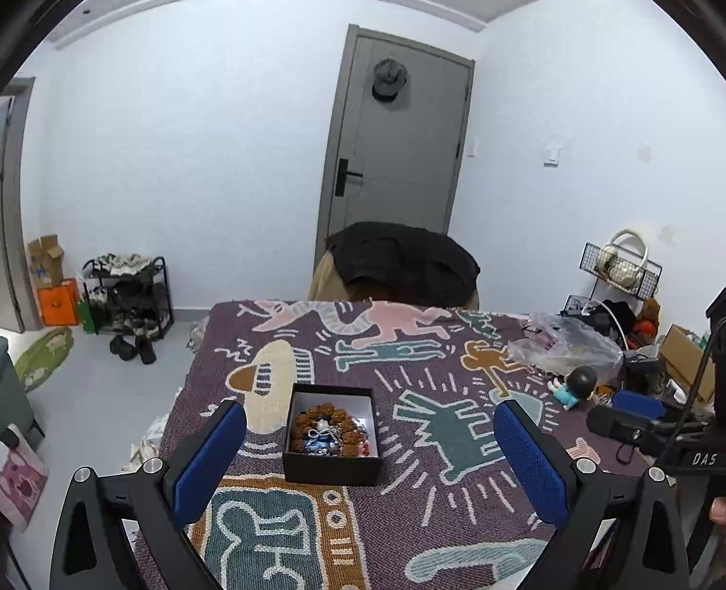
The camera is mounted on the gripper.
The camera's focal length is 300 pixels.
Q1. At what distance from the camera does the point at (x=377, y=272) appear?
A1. Roughly 0.85m

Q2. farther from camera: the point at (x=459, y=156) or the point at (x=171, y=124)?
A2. The point at (x=459, y=156)

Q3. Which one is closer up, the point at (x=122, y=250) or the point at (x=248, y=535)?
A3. The point at (x=248, y=535)

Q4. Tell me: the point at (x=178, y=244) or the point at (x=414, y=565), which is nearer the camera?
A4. The point at (x=414, y=565)

